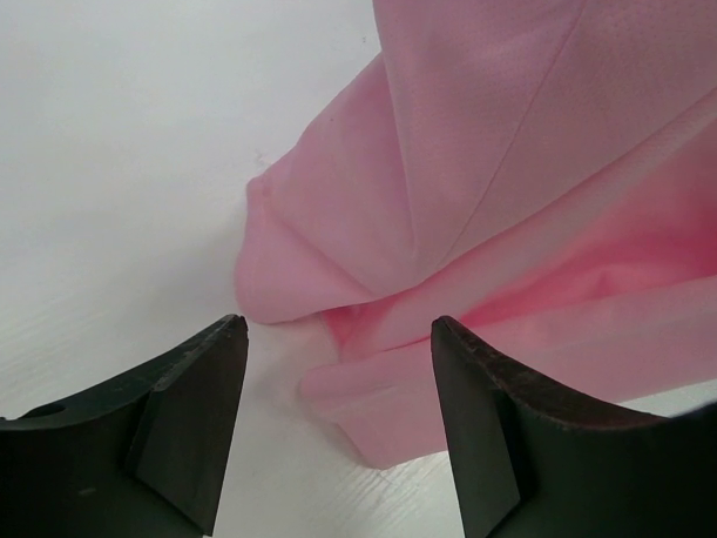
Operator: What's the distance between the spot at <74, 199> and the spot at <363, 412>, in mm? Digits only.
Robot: 229
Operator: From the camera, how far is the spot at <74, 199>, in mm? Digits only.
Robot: 294
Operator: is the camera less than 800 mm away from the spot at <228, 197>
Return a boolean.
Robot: true
